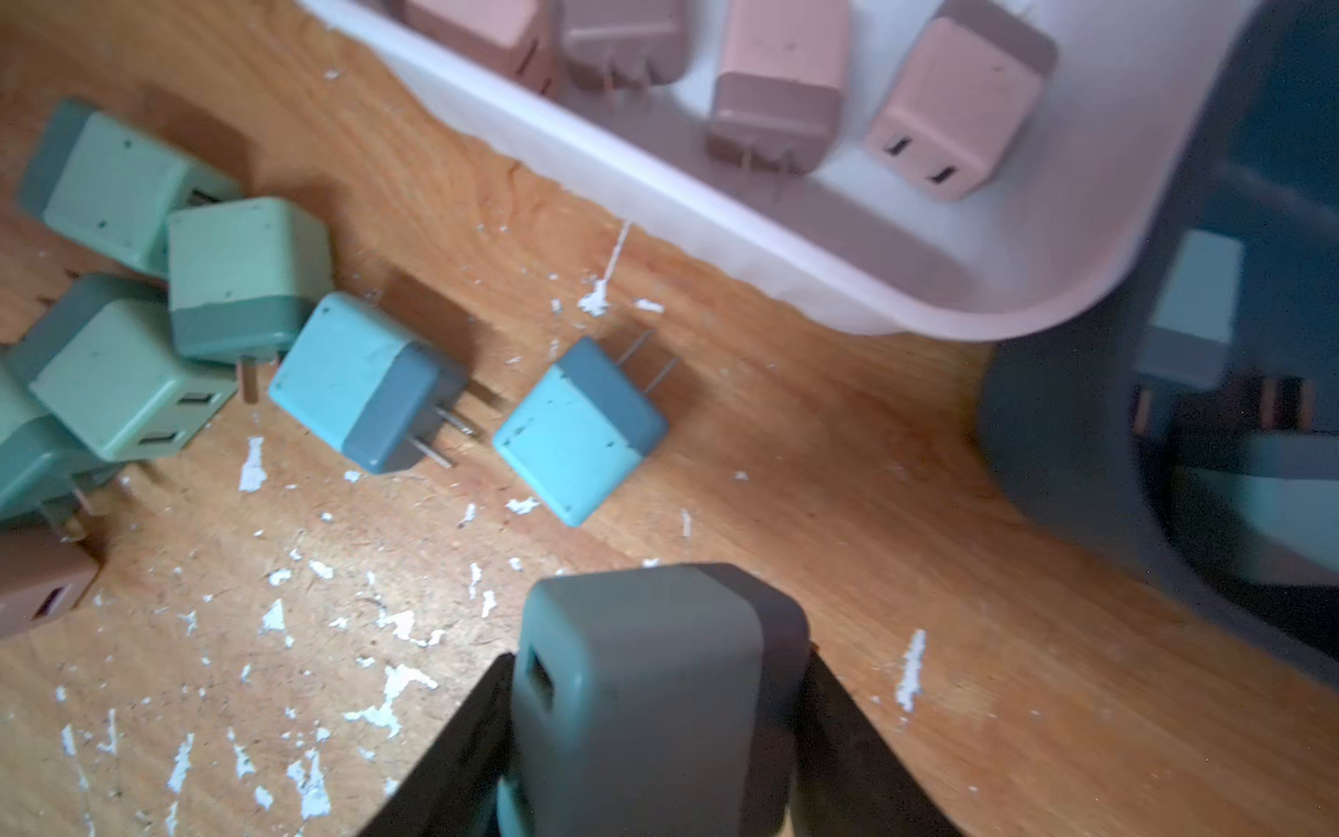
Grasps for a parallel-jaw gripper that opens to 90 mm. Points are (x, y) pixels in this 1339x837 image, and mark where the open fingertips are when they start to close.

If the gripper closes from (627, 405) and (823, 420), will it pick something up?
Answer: No

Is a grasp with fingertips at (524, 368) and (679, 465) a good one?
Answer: Yes

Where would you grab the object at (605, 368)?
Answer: [[525, 365], [651, 497]]

